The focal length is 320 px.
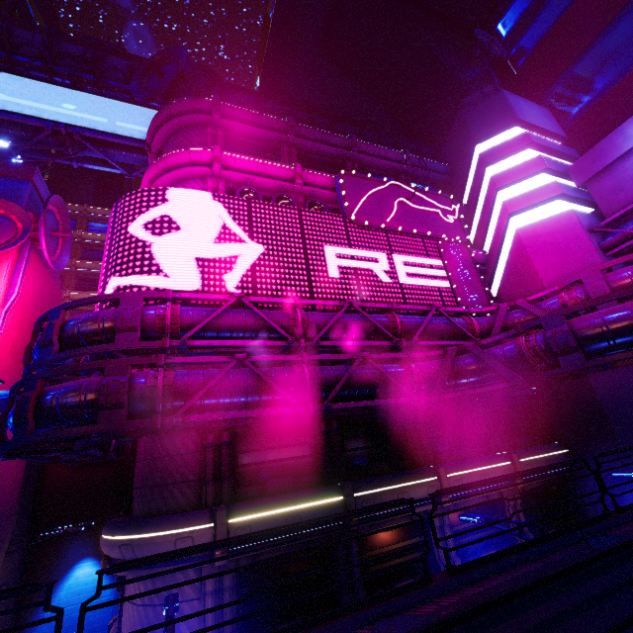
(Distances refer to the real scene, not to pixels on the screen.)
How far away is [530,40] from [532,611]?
47444mm

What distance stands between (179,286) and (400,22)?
44393 millimetres

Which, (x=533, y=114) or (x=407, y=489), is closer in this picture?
(x=407, y=489)

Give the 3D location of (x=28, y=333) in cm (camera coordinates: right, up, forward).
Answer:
(-2045, -123, 2245)

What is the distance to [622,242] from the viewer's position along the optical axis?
1905 cm

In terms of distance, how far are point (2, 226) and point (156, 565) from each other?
21460mm

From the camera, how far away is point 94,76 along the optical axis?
1003 inches

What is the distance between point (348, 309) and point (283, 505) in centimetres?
917

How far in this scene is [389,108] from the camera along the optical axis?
1713 inches

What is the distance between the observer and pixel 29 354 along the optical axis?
12625 millimetres

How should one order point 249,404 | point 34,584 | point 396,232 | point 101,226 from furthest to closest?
point 101,226
point 396,232
point 249,404
point 34,584

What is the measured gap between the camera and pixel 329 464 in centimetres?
1411

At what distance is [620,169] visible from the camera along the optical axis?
1970 centimetres

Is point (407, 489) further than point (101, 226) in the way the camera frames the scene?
No

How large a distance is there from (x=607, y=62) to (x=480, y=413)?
31864mm

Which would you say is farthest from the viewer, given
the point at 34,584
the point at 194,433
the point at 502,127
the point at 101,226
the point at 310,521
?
the point at 101,226

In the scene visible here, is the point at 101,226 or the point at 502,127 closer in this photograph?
the point at 502,127

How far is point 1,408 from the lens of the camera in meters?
15.5

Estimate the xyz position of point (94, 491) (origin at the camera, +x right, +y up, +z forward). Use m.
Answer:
(-14.85, -11.68, 21.17)

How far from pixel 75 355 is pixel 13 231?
50.6 feet

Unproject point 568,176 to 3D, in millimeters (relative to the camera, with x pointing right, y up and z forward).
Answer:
(18827, 10467, 23672)

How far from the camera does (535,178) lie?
23.1 meters

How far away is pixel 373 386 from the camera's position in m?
13.1
